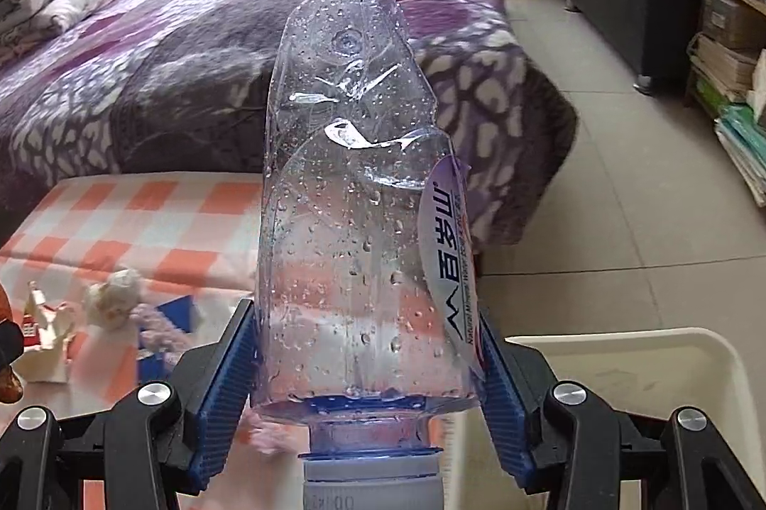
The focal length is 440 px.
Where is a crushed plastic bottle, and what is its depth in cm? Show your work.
Pixel: (357, 236)
Endpoints: (259, 255), (472, 266)
Apparent size = sqrt((472 - 259)^2 + (266 - 255)^2) = 213 px
Physical size ≈ 5.2 cm
Depth = focal length * physical size / apparent size = 440 * 5.2 / 213 = 10.7 cm
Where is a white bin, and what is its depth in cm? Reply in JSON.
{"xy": [713, 356], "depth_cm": 24.1}
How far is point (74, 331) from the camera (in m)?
0.34
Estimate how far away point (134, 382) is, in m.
0.30
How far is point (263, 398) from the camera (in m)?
0.09
